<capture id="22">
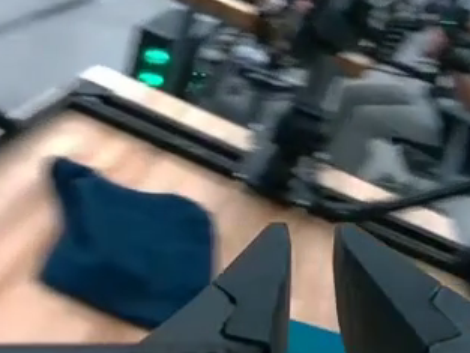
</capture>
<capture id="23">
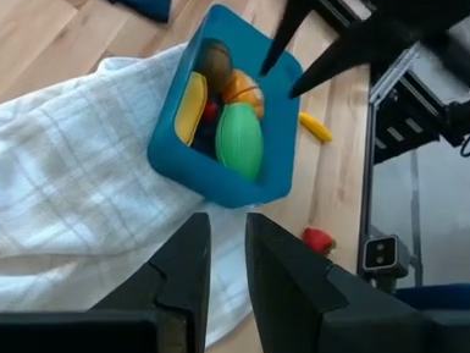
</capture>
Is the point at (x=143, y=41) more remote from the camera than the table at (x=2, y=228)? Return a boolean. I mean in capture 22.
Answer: true
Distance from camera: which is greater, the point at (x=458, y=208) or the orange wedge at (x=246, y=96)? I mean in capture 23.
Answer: point at (x=458, y=208)
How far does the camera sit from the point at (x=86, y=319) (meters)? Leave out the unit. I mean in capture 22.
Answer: 0.52
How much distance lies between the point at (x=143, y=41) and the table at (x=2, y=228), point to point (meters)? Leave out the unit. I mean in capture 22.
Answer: 1.99
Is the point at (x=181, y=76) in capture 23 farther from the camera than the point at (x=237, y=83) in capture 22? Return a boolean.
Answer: false
